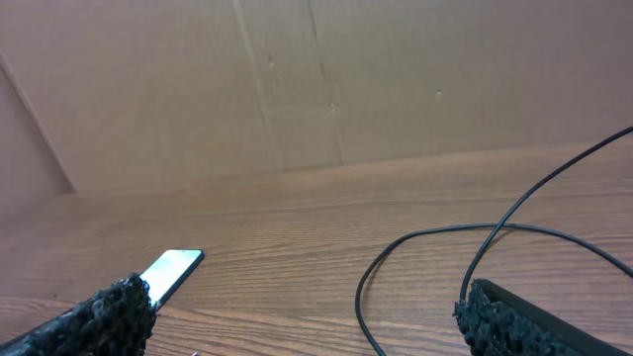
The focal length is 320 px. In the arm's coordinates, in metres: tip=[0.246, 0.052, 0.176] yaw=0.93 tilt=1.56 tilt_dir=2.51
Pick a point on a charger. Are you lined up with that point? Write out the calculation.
Charger: pixel (434, 230)
Going straight down, the gripper lands: below the image
Offset right in the image ≈ 0.108 m
Offset up in the image ≈ 0.262 m
Image right, in the arm's axes = (cos(yaw), sin(yaw)) = (cos(0.93), sin(0.93)) = (0.598, 0.802)
Image up, in the arm's axes = (-sin(yaw), cos(yaw)) = (-0.802, 0.598)
Move = offset right × image right + offset up × image up = 0.108 × (0.598, 0.802) + 0.262 × (-0.802, 0.598) = (-0.146, 0.243) m
New position = tip + move = (0.246, 0.052) + (-0.146, 0.243) = (0.100, 0.295) m
Length of the move = √((-0.146)² + 0.243²) = 0.283 m
Lined up (within 0.02 m)? 0.283 ≥ 0.02, so no
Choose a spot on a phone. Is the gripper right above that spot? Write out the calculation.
Phone: pixel (174, 269)
Going straight down, the gripper lands: below the image
Offset right in the image ≈ -0.245 m
Offset up in the image ≈ 0.274 m
Image right, in the arm's axes = (cos(yaw), sin(yaw)) = (cos(0.93), sin(0.93)) = (0.598, 0.802)
Image up, in the arm's axes = (-sin(yaw), cos(yaw)) = (-0.802, 0.598)
Move = offset right × image right + offset up × image up = -0.245 × (0.598, 0.802) + 0.274 × (-0.802, 0.598) = (-0.366, -0.033) m
New position = tip + move = (0.246, 0.052) + (-0.366, -0.033) = (-0.120, 0.019) m
Length of the move = √((-0.366)² + (-0.033)²) = 0.367 m
Lined up (within 0.02 m)? 0.367 ≥ 0.02, so no
